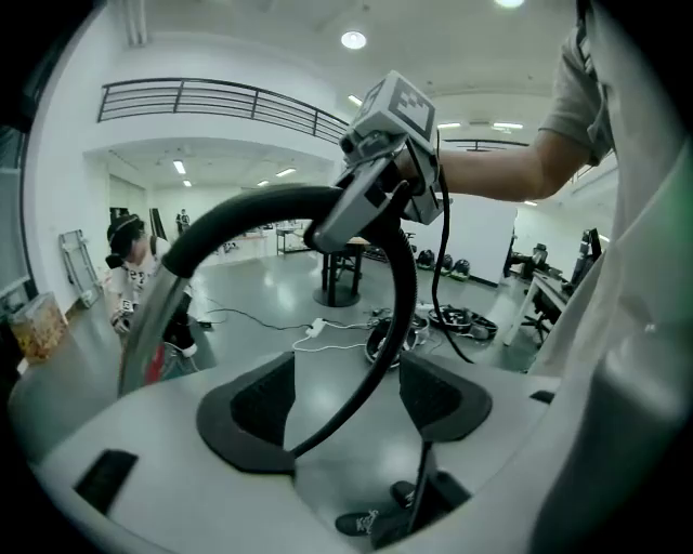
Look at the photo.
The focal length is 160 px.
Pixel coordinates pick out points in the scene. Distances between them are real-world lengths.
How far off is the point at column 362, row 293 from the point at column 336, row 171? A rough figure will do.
3.6 meters
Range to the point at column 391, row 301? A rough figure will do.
2.0 meters
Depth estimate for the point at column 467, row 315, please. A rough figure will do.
1.4 meters
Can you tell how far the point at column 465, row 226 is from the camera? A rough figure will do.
2.9 meters
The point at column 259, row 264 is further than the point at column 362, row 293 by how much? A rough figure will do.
0.9 meters
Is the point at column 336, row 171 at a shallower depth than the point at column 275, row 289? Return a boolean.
False
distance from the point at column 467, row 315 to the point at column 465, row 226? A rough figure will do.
2.3 meters
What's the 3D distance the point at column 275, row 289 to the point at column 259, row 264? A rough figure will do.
1.3 meters
